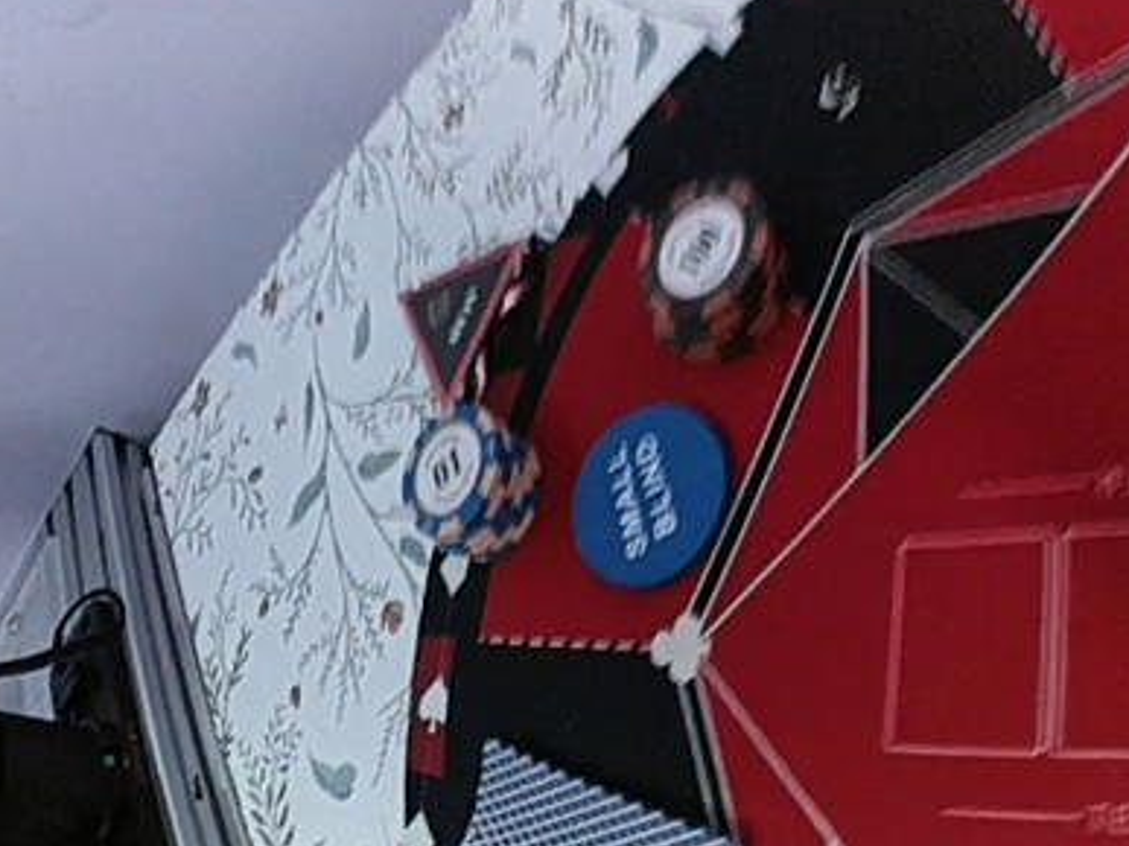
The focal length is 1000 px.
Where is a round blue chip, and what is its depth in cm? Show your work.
Location: (654, 479)
Endpoints: (614, 584), (688, 410)
Size in the image = sqrt((688 - 614)^2 + (584 - 410)^2) = 189 px
Actual size: about 4.9 cm
Distance from the camera = focal length * actual size / size in the image = 1000 * 4.9 / 189 = 25.9 cm
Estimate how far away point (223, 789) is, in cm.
35.3
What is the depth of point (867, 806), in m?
0.193
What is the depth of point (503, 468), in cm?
27.5
